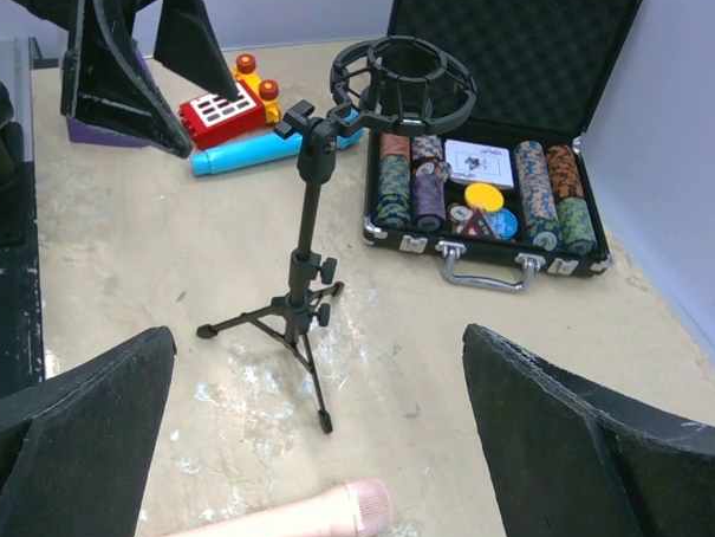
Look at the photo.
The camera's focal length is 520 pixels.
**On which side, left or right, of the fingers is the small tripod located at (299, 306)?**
Left for the small tripod located at (299, 306).

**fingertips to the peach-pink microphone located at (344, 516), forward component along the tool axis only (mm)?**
59 mm more.

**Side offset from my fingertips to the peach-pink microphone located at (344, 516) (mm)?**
I'd say 20 mm to the right.

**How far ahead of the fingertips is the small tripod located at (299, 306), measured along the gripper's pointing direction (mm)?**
208 mm forward.

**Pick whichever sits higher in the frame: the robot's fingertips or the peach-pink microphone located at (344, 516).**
The robot's fingertips are higher in the frame.

